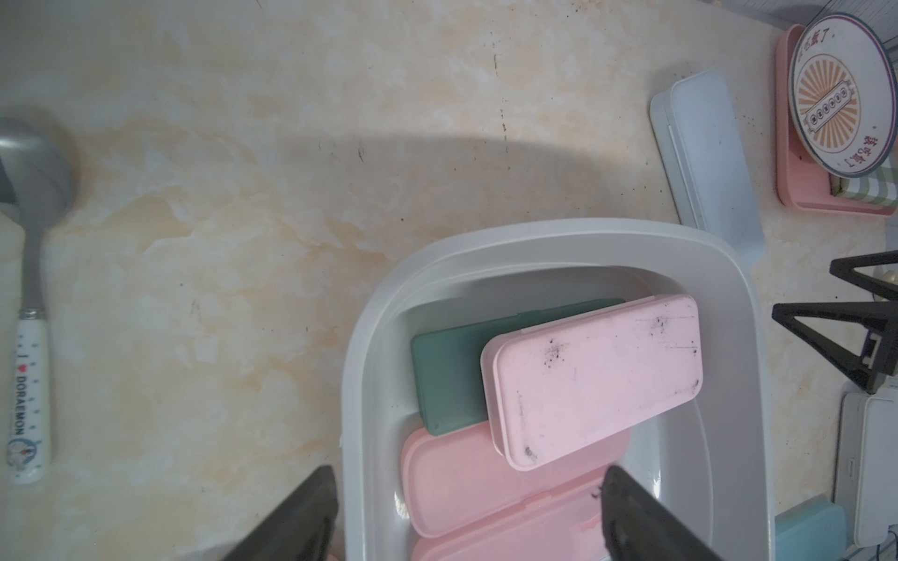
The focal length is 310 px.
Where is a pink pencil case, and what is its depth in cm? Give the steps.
Position in the image: (584, 375)
Endpoints: (579, 315), (610, 435)
Apparent span = sqrt((610 - 579)**2 + (435 - 315)**2) = 124 px
Physical span ~ 8.9 cm
Depth = focal length * physical span / apparent span = 310 * 8.9 / 124 = 22.2 cm
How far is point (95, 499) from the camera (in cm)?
18.3
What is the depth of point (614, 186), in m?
0.312
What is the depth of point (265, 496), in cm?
21.2
